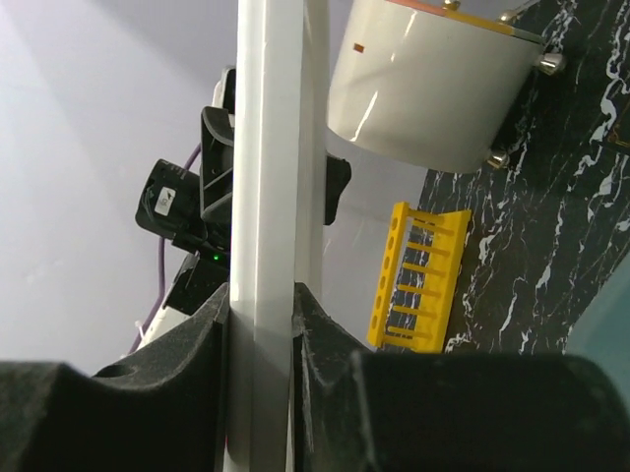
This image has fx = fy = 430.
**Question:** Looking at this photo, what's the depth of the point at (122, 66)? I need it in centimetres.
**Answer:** 76.9 centimetres or so.

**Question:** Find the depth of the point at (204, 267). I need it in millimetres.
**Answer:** It's 422 millimetres away.

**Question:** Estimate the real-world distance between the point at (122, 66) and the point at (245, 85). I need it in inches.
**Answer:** approx 31.1 inches

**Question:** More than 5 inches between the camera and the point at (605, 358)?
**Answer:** yes

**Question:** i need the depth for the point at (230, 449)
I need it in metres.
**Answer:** The point at (230, 449) sits about 0.109 metres away.

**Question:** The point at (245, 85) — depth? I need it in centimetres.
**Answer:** Roughly 11.3 centimetres from the viewpoint.

